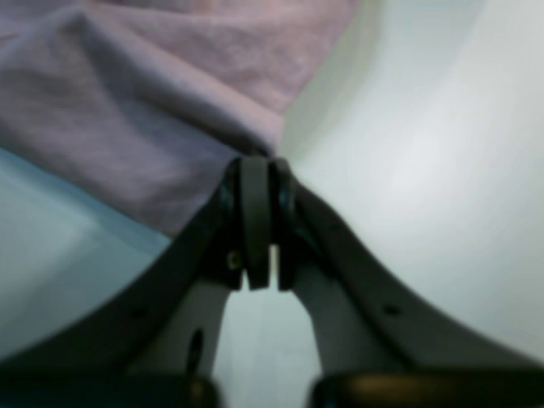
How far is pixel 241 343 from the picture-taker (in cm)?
16.5

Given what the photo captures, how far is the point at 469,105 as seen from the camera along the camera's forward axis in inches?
7.23

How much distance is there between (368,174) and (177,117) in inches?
4.10

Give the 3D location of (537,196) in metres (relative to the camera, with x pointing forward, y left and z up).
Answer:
(0.188, -0.161, 0.004)

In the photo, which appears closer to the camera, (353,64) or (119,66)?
(119,66)

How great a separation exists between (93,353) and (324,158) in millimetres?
143

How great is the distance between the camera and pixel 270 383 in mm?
166

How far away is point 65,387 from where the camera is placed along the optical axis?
0.036 m

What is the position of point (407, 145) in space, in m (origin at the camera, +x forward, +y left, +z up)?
(0.177, -0.077, 0.033)

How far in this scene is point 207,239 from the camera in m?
0.079

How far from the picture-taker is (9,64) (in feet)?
0.430

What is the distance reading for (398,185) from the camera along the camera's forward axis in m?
0.176

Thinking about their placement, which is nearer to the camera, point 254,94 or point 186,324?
point 186,324

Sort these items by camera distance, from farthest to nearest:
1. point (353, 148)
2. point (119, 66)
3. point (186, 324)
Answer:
point (353, 148), point (119, 66), point (186, 324)

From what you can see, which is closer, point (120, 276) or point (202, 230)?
point (202, 230)

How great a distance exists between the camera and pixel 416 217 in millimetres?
176

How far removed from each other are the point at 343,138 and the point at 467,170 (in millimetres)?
77

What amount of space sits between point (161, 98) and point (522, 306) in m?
0.230

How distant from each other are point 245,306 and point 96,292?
0.075 m

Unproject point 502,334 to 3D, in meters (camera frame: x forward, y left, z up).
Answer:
(0.182, -0.135, -0.077)

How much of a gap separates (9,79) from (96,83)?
0.035 metres

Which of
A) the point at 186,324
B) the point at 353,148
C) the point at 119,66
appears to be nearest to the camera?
the point at 186,324

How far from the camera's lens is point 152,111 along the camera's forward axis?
0.141 m
